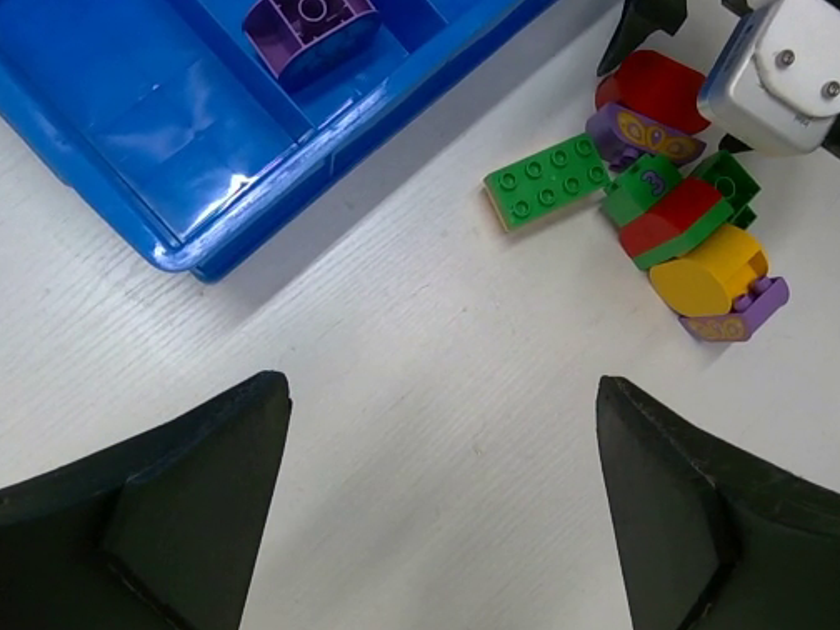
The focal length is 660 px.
Q1. Which way do you tap the green lego at <720, 169>, right or left in this view, to close the gap between it and the small green studded plastic brick at <554, 177>?
A1. left

Q2. If you stood in front of the camera, facing it, which way, right or left, would you turn your head to look straight at the green lego at <720, 169>?
A2. left

Q3. Panning which way, right or left, would be sensible if you want the blue tray at <92, 22> centred in the shot?
A3. left

